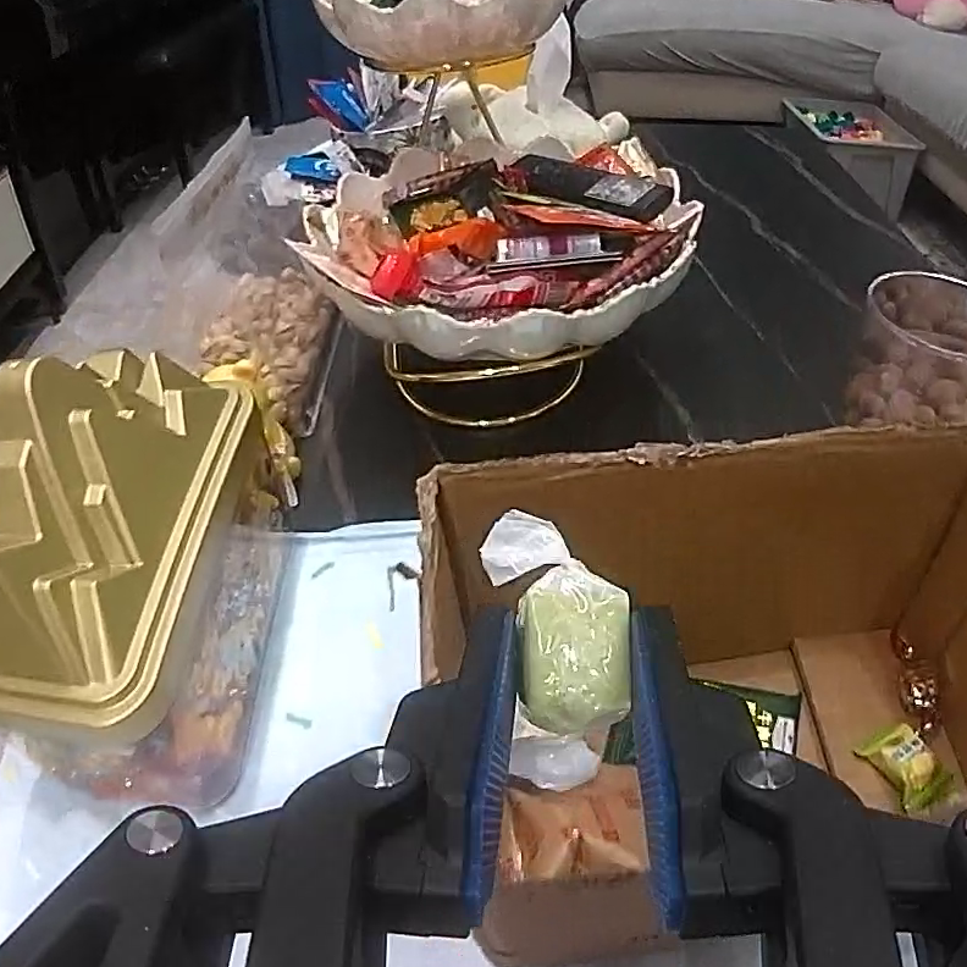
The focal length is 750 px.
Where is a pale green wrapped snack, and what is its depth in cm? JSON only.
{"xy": [573, 657], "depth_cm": 11.4}
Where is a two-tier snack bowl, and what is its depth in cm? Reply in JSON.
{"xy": [507, 268], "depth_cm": 45.0}
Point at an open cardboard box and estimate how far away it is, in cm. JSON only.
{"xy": [774, 512], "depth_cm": 28.9}
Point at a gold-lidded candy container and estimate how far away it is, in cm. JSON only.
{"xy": [90, 535], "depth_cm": 25.9}
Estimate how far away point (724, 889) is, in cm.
6.5
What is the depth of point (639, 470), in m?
0.27
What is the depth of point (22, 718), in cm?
23.3
